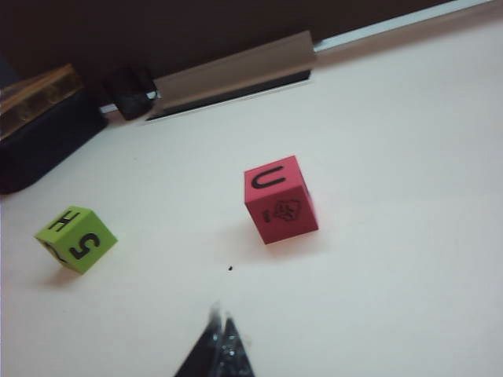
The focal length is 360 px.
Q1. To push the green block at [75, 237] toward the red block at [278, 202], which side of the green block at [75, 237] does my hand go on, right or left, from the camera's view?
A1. left

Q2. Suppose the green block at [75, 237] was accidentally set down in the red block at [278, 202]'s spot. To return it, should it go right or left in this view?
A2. left

